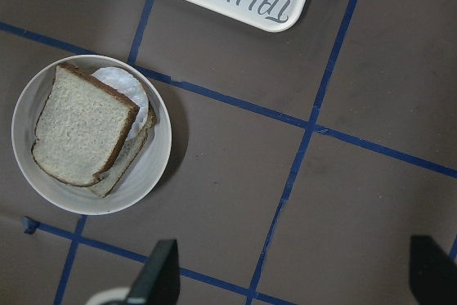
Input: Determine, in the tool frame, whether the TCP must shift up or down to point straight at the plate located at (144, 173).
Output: down
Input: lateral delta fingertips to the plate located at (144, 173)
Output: 16 centimeters left
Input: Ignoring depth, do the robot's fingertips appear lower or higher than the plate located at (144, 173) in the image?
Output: lower
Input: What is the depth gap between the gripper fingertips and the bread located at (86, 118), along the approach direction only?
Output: ~29 centimeters
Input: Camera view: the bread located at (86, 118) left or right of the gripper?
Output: left
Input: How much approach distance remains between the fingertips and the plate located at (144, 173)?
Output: ~32 centimeters
